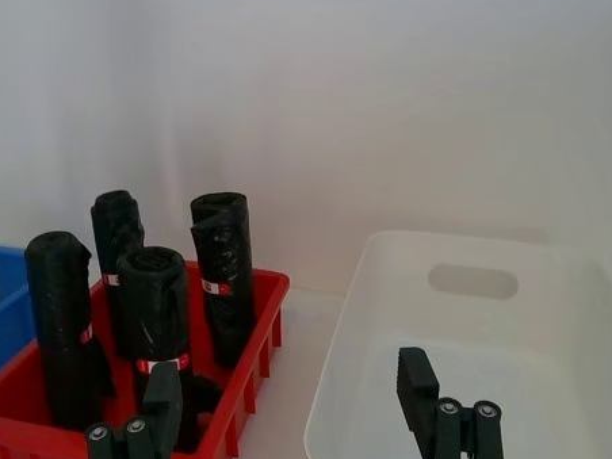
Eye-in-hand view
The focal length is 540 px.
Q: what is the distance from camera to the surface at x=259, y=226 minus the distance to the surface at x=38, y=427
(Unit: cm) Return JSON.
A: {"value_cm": 27.8}
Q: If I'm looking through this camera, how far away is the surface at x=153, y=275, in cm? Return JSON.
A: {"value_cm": 33.0}
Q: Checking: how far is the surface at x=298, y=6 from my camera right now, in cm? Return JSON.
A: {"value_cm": 50.1}
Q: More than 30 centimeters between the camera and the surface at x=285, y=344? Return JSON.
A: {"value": true}
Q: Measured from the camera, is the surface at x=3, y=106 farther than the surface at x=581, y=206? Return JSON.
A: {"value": true}
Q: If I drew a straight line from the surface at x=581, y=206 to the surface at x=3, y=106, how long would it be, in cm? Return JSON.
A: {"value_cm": 65.2}
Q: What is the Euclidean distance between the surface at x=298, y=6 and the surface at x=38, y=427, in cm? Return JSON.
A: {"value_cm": 41.3}
